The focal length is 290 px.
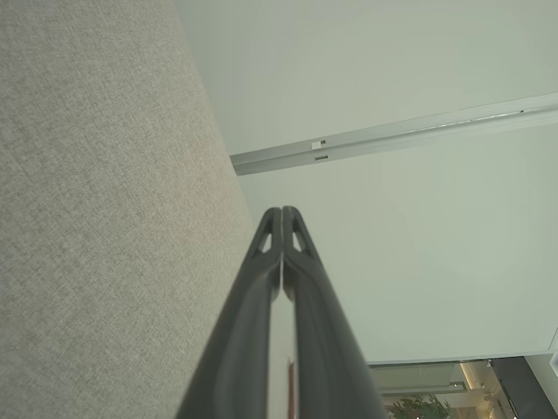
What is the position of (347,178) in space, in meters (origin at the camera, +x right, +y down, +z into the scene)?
(0.190, -0.087, 0.774)

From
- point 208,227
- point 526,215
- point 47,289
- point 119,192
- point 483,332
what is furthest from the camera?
point 483,332

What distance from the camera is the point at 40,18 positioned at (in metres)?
0.15

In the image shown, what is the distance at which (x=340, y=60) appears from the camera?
610 millimetres

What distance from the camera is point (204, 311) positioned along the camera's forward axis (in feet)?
0.91

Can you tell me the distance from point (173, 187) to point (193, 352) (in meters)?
0.15

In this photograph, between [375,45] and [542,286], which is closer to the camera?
[375,45]

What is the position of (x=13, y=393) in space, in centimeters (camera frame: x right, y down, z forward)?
(-11.8, 8.2, 12.0)

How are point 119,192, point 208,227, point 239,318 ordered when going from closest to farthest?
1. point 239,318
2. point 119,192
3. point 208,227

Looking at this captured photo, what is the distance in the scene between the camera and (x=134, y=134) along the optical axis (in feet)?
0.70

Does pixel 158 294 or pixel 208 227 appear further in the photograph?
pixel 208 227

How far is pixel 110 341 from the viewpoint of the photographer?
17.1 centimetres

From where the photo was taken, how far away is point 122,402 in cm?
17.4

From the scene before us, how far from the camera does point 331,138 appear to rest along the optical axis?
712 millimetres

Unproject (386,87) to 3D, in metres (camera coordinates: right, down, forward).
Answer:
(0.244, -0.275, 0.628)

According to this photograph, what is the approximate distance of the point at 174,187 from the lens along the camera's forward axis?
0.841ft

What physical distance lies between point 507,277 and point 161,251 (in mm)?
1045

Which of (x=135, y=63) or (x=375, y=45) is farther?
(x=375, y=45)

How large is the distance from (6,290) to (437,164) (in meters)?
0.80

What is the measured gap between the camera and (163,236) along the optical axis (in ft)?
0.76

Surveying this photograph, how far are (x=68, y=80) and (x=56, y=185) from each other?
6.7 centimetres

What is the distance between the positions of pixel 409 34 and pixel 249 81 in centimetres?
35.1

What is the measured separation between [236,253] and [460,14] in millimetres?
617
